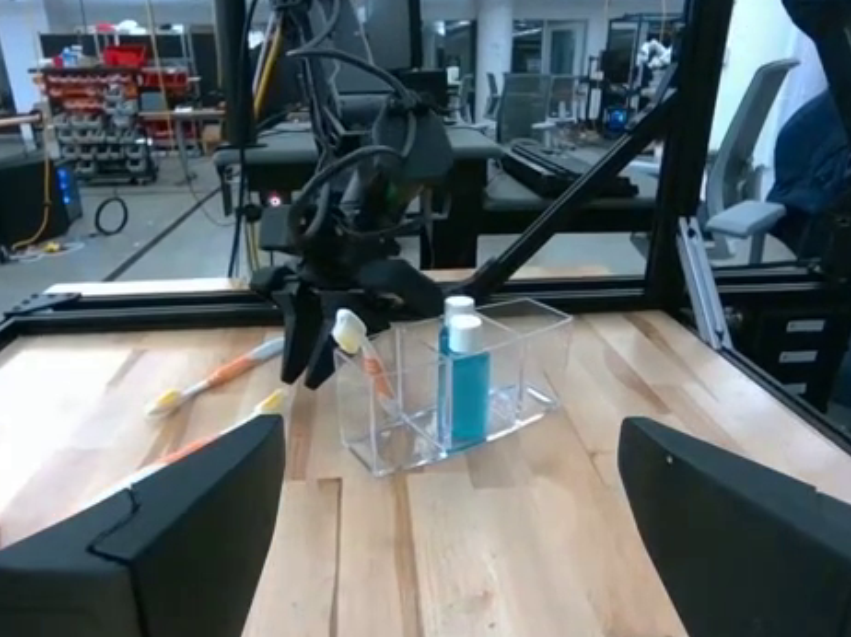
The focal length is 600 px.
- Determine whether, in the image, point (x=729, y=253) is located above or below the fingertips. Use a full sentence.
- Point (x=729, y=253) appears above the fingertips in the image.
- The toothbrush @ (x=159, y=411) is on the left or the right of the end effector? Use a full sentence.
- Aligning the TCP with the toothbrush @ (x=159, y=411) requires a shift to the left.
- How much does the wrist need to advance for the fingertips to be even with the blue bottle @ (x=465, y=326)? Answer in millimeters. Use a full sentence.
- Ignoring sideways offset, the blue bottle @ (x=465, y=326) is ahead of the fingertips along the tool axis by 288mm.
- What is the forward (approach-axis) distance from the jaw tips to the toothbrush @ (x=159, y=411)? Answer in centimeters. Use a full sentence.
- Only counting the approach direction, the toothbrush @ (x=159, y=411) is forward of the fingertip plane by 34.0cm.
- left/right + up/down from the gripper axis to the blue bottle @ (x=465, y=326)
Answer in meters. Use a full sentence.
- Aligning the claw with the blue bottle @ (x=465, y=326) in the gripper frame takes 0.033m to the right and 0.078m down.
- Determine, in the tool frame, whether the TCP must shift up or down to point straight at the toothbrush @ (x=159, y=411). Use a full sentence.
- In the gripper's own frame, the vertical direction toward the toothbrush @ (x=159, y=411) is down.
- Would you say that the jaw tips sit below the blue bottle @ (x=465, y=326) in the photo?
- Yes.
